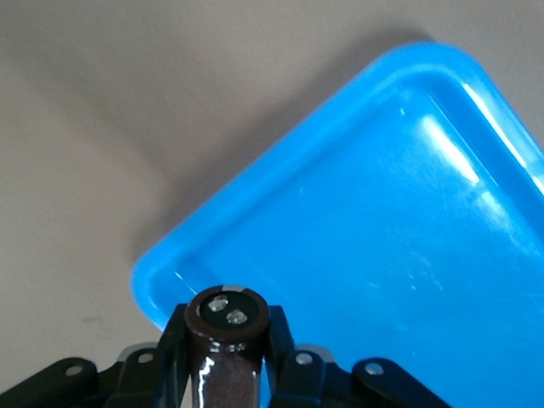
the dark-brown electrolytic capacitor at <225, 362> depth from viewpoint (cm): 13.0
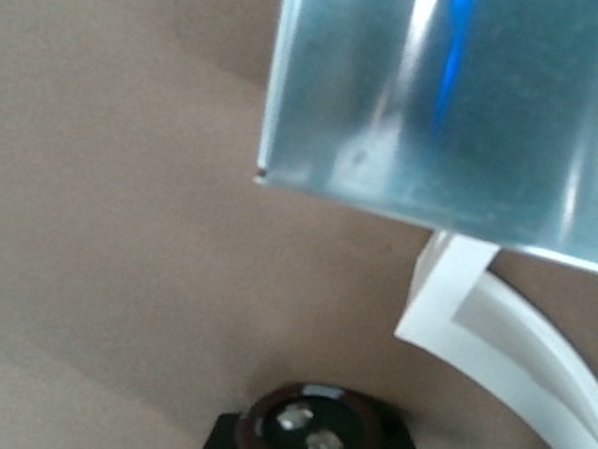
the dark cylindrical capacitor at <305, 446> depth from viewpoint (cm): 13.7
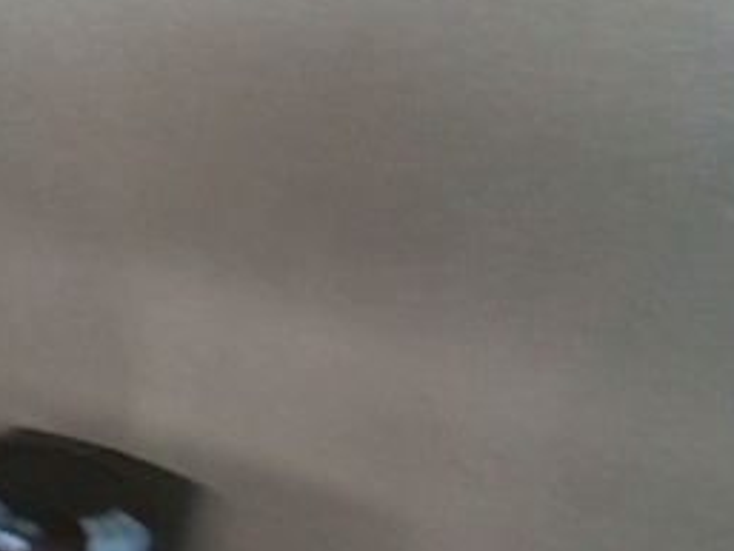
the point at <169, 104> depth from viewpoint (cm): 14.4
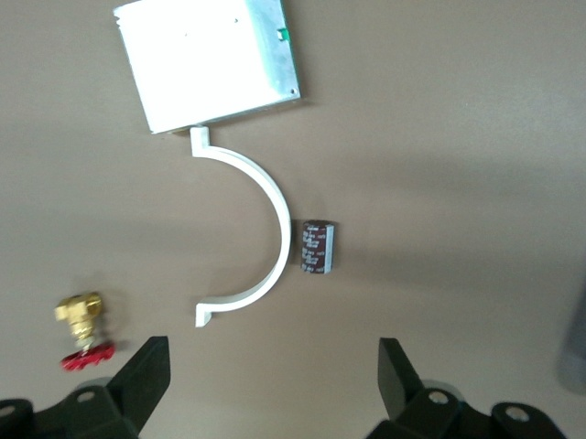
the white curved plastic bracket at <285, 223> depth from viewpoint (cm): 32.8
